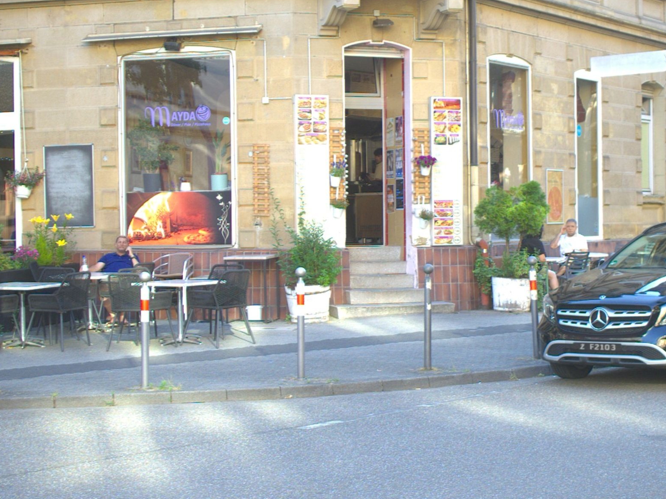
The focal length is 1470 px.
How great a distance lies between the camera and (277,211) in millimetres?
20374

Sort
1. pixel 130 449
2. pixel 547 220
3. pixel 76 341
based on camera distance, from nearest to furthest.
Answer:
pixel 130 449
pixel 76 341
pixel 547 220

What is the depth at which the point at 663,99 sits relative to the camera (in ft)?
90.8

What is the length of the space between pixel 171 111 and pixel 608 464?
1281 centimetres

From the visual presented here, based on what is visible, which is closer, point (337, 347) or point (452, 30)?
point (337, 347)

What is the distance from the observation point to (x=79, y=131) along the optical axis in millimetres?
21316

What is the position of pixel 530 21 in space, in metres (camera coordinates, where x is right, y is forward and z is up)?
(3.03, 22.54, 3.48)

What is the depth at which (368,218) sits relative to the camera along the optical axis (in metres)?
25.0

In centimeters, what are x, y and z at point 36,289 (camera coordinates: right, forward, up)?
(-401, 1984, -53)

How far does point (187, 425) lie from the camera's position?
1159 centimetres

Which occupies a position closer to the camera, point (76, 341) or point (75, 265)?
point (76, 341)

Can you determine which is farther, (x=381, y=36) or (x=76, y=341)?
(x=381, y=36)

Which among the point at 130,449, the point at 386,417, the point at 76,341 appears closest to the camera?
the point at 130,449

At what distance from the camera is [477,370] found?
1440 centimetres

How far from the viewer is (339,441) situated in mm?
10515

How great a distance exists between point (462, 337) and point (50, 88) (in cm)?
755

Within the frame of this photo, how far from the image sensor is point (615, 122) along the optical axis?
82.7ft

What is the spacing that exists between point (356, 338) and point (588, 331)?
4770mm

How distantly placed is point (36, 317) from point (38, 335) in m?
0.48

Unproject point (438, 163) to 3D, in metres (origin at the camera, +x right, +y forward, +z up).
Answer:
(1.47, 20.57, 1.20)

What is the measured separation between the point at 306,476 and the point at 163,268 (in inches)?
405

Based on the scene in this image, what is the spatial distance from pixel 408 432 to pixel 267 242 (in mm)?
9769

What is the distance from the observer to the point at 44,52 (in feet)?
70.4
